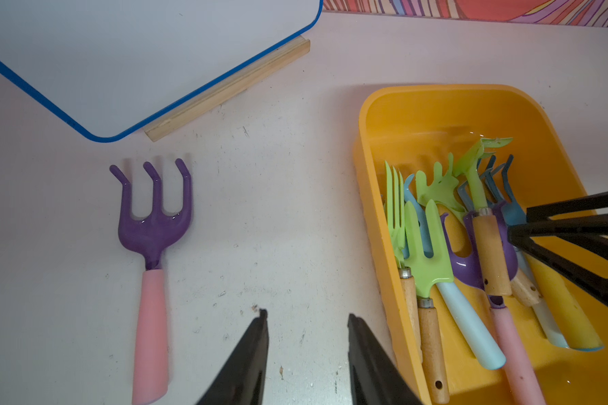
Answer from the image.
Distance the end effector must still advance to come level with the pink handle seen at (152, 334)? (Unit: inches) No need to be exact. 3 inches
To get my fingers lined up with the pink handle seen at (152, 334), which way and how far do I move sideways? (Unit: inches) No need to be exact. left 5 inches
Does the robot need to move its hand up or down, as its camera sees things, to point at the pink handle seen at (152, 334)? down
